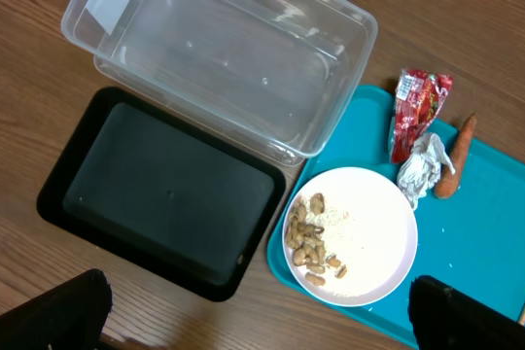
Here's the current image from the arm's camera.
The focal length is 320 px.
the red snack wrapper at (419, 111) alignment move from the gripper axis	right: 21.6 centimetres; down: 3.6 centimetres
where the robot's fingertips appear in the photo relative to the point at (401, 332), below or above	above
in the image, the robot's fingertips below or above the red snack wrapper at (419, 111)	below
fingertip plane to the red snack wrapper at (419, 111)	35.1 centimetres
